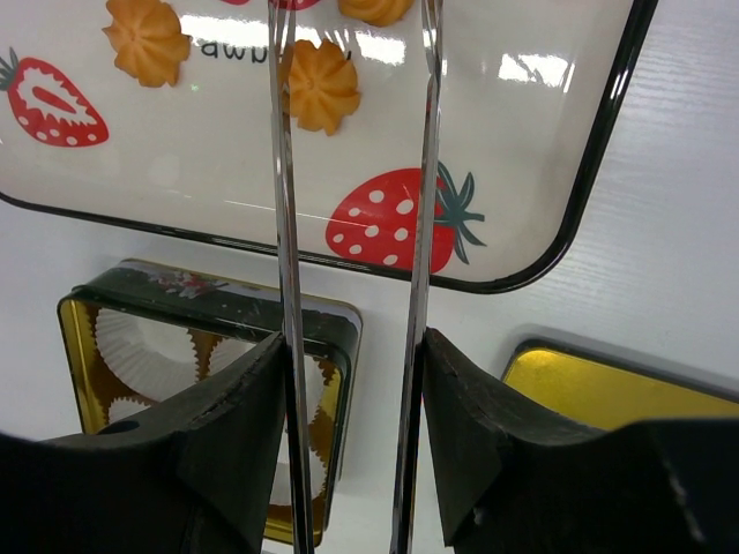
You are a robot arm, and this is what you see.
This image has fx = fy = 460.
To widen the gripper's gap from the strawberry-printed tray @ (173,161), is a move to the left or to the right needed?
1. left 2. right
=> 2
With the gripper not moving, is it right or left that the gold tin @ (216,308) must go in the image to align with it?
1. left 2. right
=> 2
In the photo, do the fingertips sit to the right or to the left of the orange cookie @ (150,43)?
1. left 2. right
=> 2
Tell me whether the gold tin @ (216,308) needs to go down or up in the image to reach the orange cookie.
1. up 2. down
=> 1
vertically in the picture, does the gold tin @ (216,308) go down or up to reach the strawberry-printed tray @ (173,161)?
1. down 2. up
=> 2
